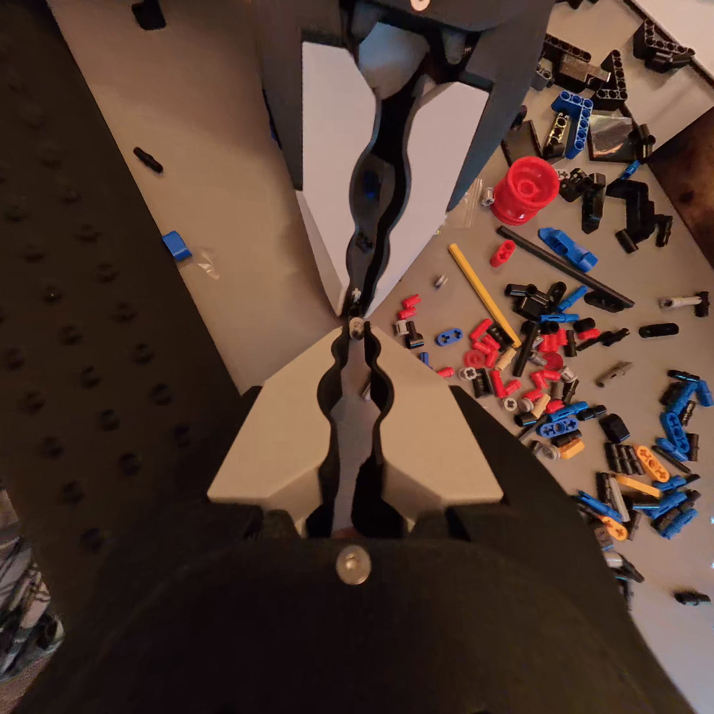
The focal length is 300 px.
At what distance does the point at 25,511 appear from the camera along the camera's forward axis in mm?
124

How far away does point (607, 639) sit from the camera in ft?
0.147

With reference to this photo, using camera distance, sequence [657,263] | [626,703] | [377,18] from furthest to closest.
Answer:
[657,263], [377,18], [626,703]

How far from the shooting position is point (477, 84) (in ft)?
0.339

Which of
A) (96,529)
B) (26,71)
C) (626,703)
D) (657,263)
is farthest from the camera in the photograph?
(657,263)

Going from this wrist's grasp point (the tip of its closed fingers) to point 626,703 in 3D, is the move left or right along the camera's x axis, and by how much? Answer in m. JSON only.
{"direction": "right", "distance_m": 0.033}

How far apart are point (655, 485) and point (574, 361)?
8.0 cm

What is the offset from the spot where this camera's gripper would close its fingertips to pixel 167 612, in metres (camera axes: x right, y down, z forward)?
(-0.028, 0.052, -0.109)

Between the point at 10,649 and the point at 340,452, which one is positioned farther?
the point at 10,649

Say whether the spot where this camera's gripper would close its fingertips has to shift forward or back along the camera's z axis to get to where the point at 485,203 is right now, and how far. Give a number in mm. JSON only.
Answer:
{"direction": "forward", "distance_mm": 33}

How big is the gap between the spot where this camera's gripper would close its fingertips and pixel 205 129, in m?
0.150

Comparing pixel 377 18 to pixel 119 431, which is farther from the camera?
pixel 119 431

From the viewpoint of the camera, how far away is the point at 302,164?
0.358 feet

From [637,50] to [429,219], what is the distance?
24.6cm

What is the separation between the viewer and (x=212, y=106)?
0.178 meters

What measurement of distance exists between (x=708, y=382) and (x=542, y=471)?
8.23 inches

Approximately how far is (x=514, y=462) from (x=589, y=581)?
0.079 ft

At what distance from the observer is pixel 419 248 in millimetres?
139

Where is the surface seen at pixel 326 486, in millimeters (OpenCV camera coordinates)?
(-7, 31, 72)

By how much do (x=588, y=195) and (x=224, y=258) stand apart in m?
0.228

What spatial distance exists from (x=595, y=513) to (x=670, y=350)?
0.369 ft

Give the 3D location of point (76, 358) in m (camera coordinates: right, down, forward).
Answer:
(-0.126, 0.001, 0.134)

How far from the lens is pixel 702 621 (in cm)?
16.3

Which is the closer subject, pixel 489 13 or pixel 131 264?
pixel 489 13

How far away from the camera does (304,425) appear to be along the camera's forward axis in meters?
0.080

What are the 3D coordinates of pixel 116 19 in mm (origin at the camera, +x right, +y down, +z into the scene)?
(-143, -201, 179)

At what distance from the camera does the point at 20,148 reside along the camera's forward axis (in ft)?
0.473
